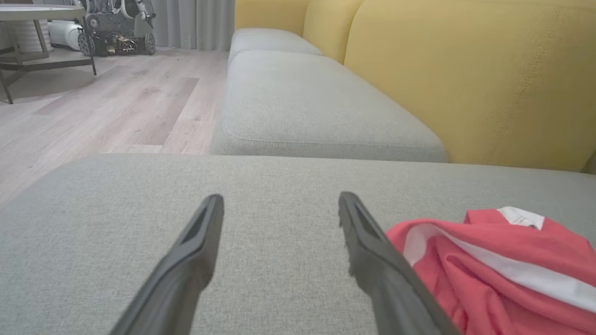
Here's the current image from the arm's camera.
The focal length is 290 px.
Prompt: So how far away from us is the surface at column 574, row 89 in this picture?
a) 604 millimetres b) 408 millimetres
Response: a

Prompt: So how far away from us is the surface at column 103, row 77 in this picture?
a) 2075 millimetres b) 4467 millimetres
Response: a

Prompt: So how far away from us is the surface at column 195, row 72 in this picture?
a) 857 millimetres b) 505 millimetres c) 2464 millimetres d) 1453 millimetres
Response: c

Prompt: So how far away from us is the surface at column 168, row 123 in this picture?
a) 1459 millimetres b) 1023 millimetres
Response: a

